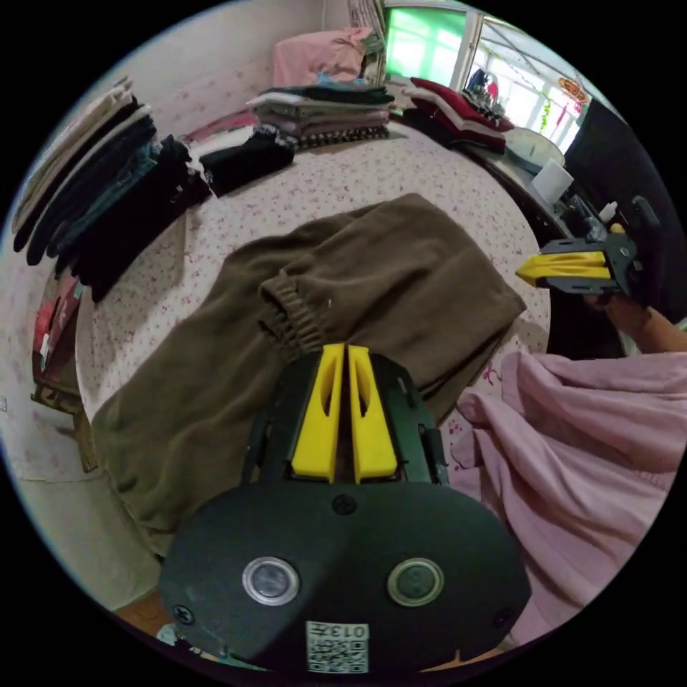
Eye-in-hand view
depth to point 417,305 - 300 millimeters
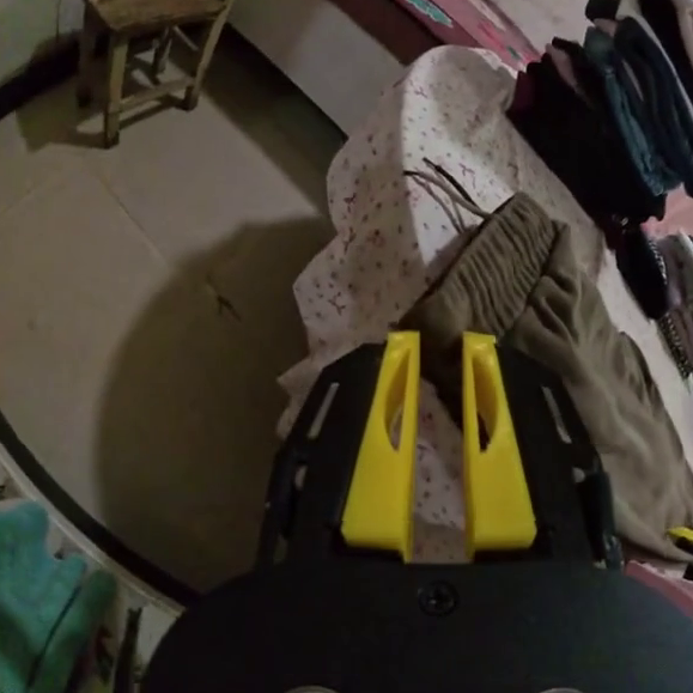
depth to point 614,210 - 653 millimeters
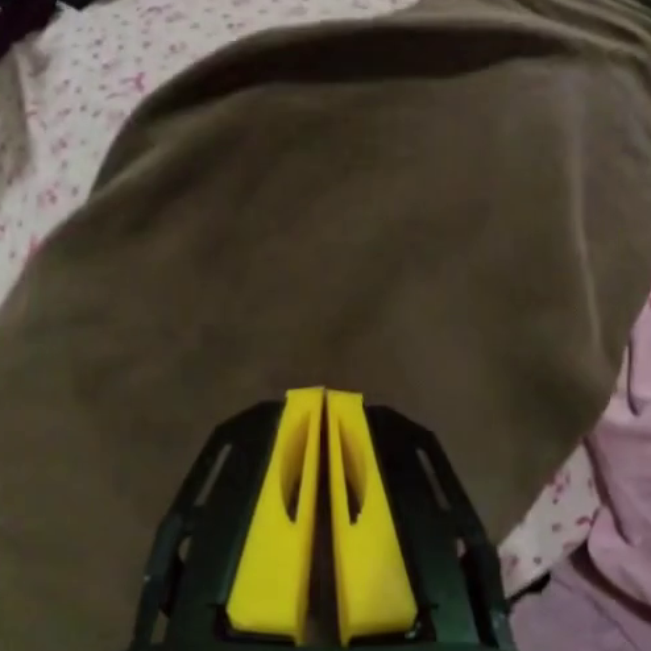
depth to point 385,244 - 255 millimeters
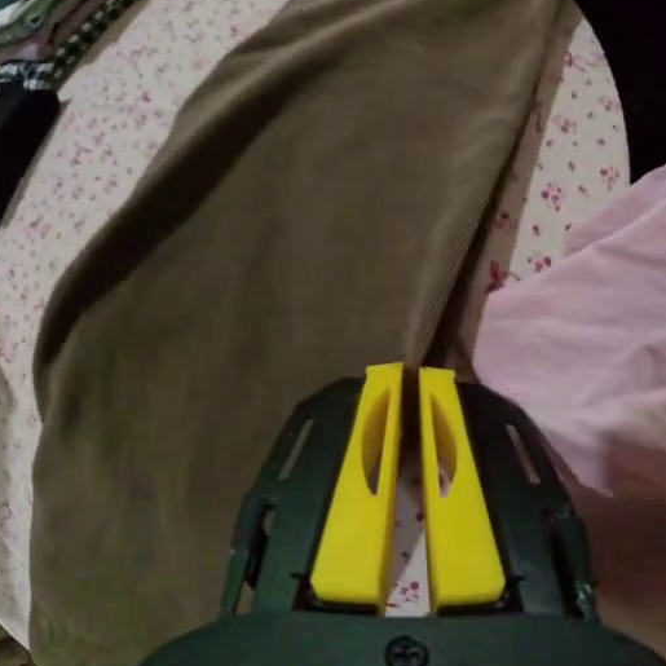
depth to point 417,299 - 285 millimeters
